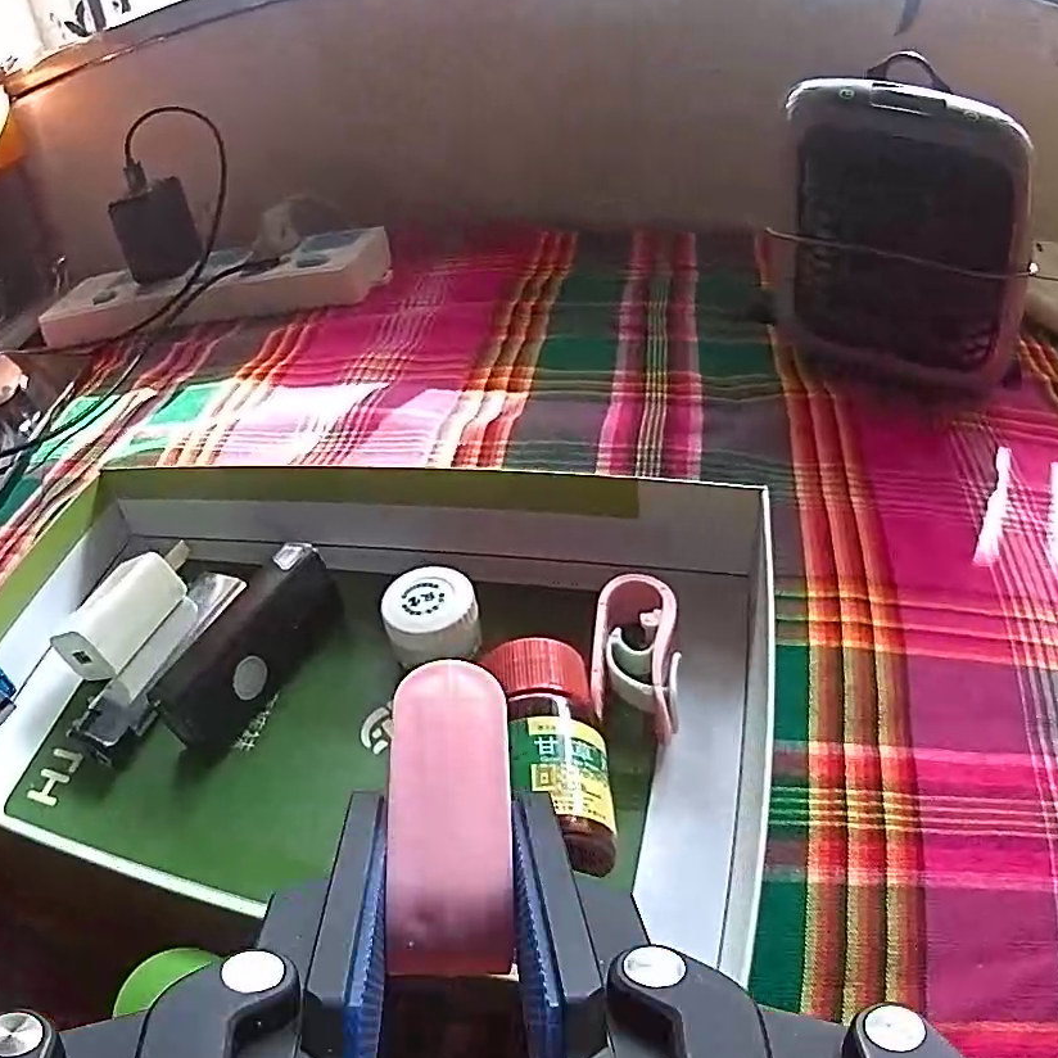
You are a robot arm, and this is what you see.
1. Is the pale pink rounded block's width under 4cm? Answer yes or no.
yes
